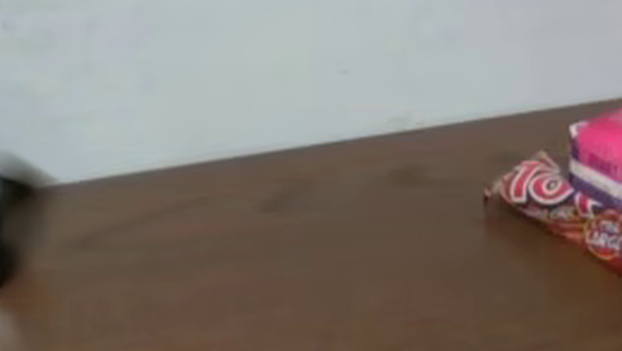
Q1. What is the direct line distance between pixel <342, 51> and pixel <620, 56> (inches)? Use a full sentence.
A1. Pixel <620, 56> lies at a distance from pixel <342, 51> of about 8.5 inches.

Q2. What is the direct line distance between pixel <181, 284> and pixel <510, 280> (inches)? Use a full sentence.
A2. Pixel <510, 280> lies at a distance from pixel <181, 284> of about 7.5 inches.

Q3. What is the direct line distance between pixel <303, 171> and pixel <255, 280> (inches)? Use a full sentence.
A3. Pixel <255, 280> lies at a distance from pixel <303, 171> of about 5.6 inches.

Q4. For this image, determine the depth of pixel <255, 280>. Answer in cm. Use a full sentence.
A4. The distance between the lens and pixel <255, 280> is 45.8 centimetres.

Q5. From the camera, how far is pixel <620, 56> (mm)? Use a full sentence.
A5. The camera is separated from pixel <620, 56> by 614 millimetres.

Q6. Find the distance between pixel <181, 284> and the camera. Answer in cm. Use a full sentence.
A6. Pixel <181, 284> is at a depth of 46.4 centimetres.

